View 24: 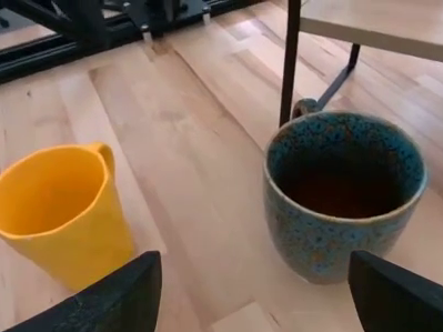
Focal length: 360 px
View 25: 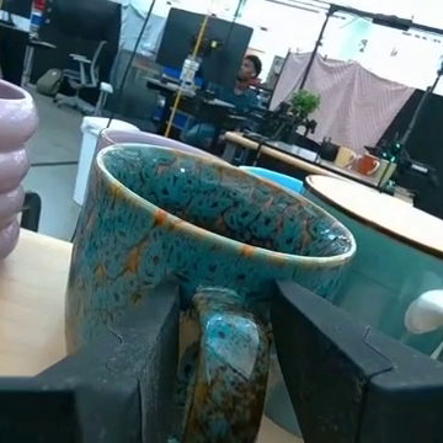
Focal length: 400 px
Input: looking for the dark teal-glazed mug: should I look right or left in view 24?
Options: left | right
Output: right
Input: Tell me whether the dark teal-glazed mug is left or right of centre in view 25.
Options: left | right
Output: left
